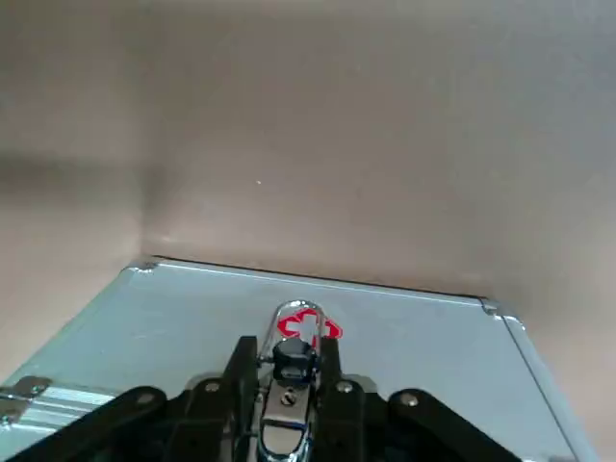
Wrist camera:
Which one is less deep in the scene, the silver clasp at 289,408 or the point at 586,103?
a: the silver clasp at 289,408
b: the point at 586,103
a
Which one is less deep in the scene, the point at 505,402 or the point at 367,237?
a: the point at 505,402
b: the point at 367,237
a
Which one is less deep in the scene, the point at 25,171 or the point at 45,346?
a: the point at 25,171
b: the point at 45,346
b
